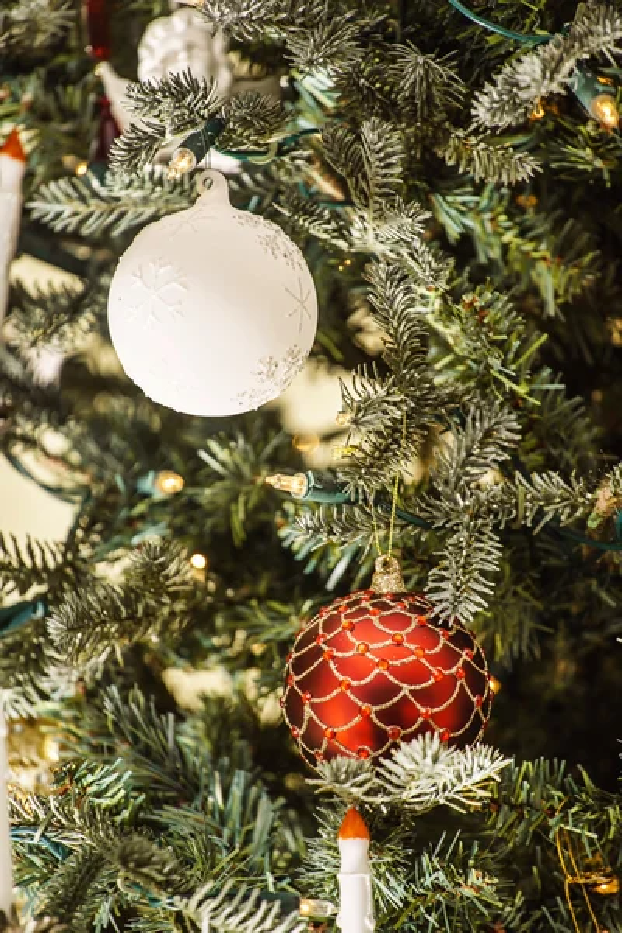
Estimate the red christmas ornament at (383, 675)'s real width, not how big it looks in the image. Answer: About 7.5 cm across.
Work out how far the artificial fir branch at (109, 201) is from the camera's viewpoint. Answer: Depth: 66.8 cm.
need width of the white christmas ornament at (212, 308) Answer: About 7.8 cm.
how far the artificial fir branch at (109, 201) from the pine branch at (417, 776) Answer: Best guess: 31.2 cm.
